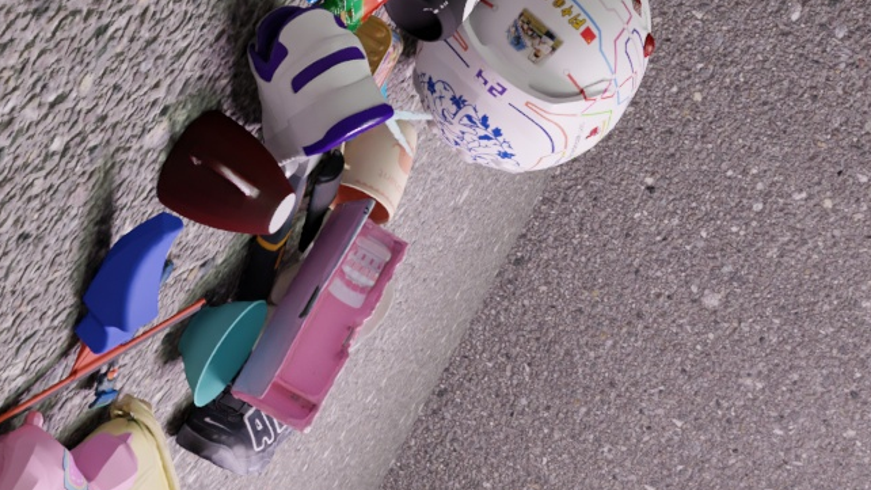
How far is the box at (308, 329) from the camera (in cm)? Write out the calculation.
Opposite edges: (369, 199), (251, 406)
Physical size across the view: about 23.9 cm
Size in the image = sqrt((369 - 251)^2 + (406 - 199)^2) = 238 px
Focal length: about 1240 px
Depth = focal length * physical size / size in the image = 1240 * 23.9 / 238 = 124.5 cm
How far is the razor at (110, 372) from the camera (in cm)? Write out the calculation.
Opposite edges: (175, 264), (87, 387)
Physical size across the view: about 12.8 cm
Size in the image = sqrt((175 - 87)^2 + (387 - 264)^2) = 151 px
Depth = focal length * physical size / size in the image = 1240 * 12.8 / 151 = 105.1 cm
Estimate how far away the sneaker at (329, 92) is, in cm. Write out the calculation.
Opposite edges: (272, 11), (338, 145)
Physical size across the view: about 11.8 cm
Size in the image = sqrt((338 - 272)^2 + (145 - 11)^2) = 149 px
Depth = focal length * physical size / size in the image = 1240 * 11.8 / 149 = 98.2 cm
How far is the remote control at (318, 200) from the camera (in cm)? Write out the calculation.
Opposite edges: (334, 149), (305, 252)
Physical size across the view: about 10.6 cm
Size in the image = sqrt((334 - 305)^2 + (252 - 149)^2) = 107 px
Depth = focal length * physical size / size in the image = 1240 * 10.6 / 107 = 122.8 cm
